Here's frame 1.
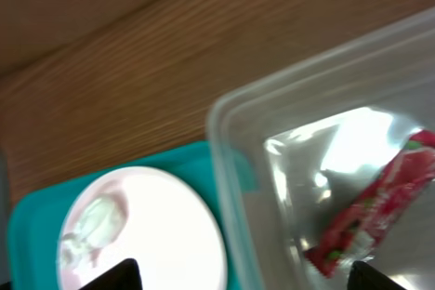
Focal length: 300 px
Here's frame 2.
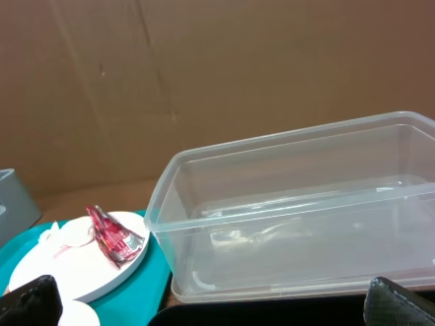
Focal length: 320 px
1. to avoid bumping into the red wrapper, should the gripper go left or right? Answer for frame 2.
right
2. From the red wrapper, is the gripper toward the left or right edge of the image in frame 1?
left
